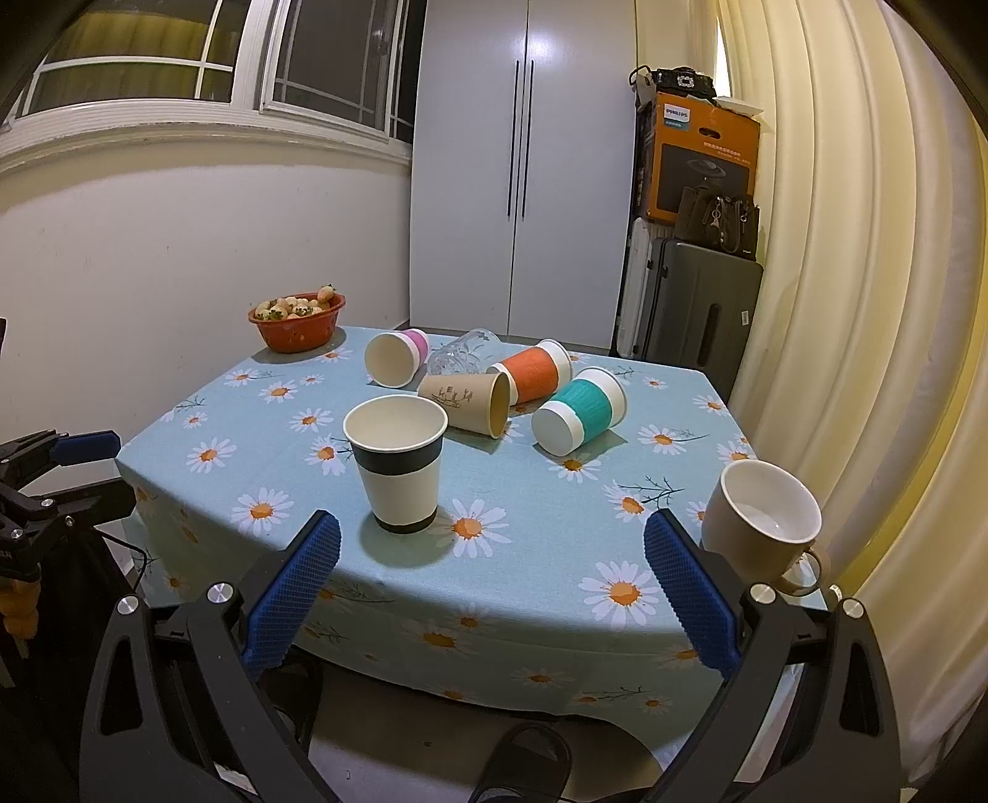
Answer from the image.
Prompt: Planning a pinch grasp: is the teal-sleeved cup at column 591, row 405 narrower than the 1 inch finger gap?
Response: no

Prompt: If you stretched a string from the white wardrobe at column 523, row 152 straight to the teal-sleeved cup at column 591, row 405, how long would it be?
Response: 59.8 inches

